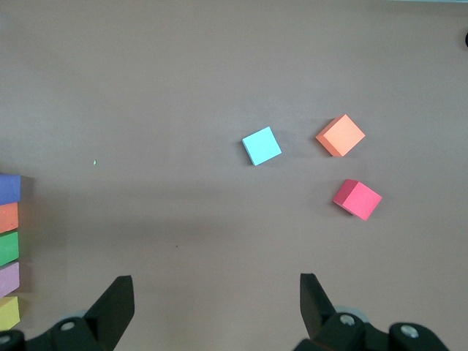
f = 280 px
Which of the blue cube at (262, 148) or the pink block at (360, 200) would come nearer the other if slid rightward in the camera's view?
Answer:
the blue cube
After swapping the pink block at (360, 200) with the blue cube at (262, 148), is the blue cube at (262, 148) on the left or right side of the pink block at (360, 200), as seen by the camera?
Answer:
right
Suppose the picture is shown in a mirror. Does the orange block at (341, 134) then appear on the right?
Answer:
no
